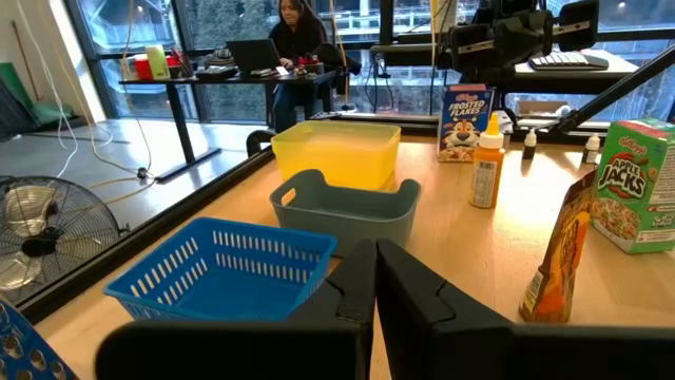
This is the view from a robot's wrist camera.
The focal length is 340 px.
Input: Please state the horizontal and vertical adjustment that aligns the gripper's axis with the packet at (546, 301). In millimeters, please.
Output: Right by 145 mm and down by 109 mm.
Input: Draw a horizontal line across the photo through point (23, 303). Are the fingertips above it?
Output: Yes.
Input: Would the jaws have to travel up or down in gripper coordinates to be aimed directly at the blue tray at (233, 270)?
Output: Down.
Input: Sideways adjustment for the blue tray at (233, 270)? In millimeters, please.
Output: Left by 121 mm.
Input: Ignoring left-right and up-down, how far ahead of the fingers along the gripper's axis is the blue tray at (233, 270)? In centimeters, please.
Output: About 20.5 cm.
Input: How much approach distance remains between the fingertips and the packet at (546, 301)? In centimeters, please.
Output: About 11.7 cm.
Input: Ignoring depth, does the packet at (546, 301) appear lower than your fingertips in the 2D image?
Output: Yes.
